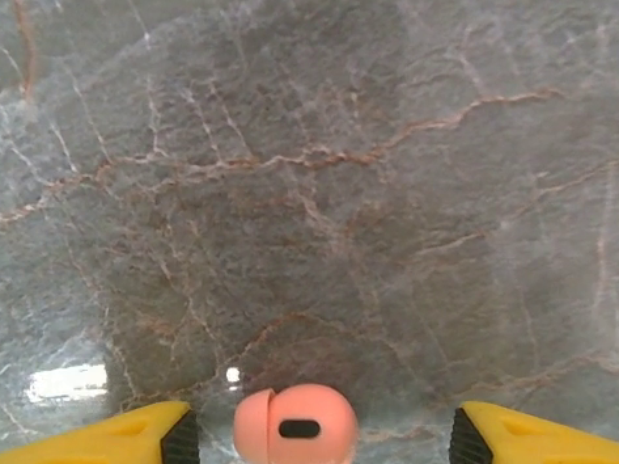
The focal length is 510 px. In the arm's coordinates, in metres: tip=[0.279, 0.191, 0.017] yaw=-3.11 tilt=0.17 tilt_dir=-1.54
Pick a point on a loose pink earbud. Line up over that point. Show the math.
Loose pink earbud: at (292, 430)
Where the gripper would land: (325, 424)
Error right in the picture ≈ -0.006 m
Error up in the picture ≈ 0.003 m
Picture right, in the arm's axes = (cos(yaw), sin(yaw)) = (cos(-3.11), sin(-3.11)) = (-1.000, -0.032)
Picture up, in the arm's axes = (-sin(yaw), cos(yaw)) = (0.032, -1.000)
Move = error right × picture right + error up × picture up = -0.006 × (-1.000, -0.032) + 0.003 × (0.032, -1.000) = (0.006, -0.003) m
New position = tip + move = (0.279, 0.191) + (0.006, -0.003) = (0.285, 0.188) m
Distance to move = √(0.006² + (-0.003)²) = 0.007 m
Lined up before moving (within 0.02 m)? 0.007 < 0.02, so yes
